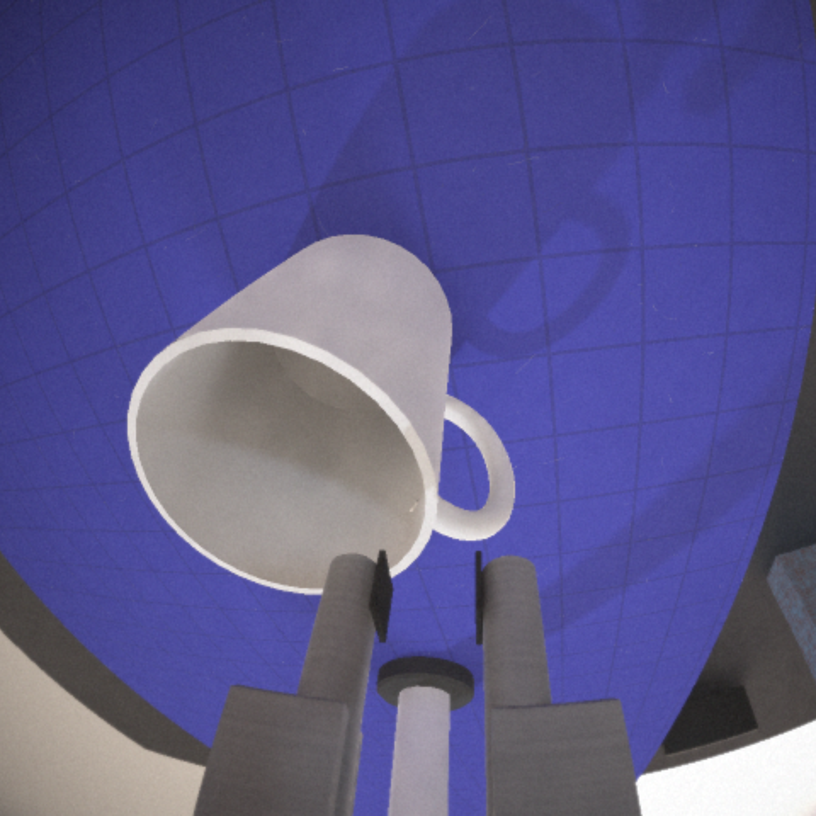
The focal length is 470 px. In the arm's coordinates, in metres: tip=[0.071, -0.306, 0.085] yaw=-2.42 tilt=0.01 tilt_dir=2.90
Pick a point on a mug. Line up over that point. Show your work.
Mug: pixel (305, 432)
Spot straight below the gripper: (450, 347)
Gap right in the image ≈ -0.066 m
Gap up in the image ≈ -0.027 m
Image right, in the arm's axes = (cos(yaw), sin(yaw)) = (cos(-2.42), sin(-2.42)) = (-0.751, -0.661)
Image up, in the arm's axes = (-sin(yaw), cos(yaw)) = (0.661, -0.751)
Move = gap right × image right + gap up × image up = -0.066 × (-0.751, -0.661) + (-0.027) × (0.661, -0.751) = (0.032, 0.064) m
New position = tip + move = (0.071, -0.306) + (0.032, 0.064) = (0.103, -0.242) m
Distance to move = √(0.032² + 0.064²) = 0.072 m
Lined up already (within 0.02 m)? 0.072 ≥ 0.02, so no
